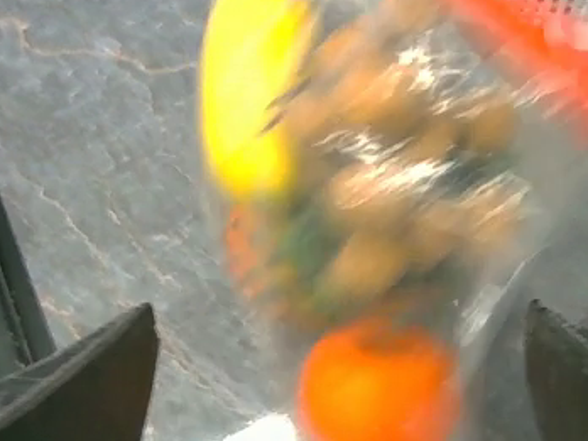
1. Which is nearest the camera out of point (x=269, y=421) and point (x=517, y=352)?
point (x=517, y=352)
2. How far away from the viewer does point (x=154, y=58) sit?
55cm
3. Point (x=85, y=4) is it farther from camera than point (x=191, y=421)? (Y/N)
Y
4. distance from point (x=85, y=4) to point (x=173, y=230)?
27cm
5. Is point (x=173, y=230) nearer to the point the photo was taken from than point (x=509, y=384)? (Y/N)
N
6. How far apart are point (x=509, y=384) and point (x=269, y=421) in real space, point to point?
14cm
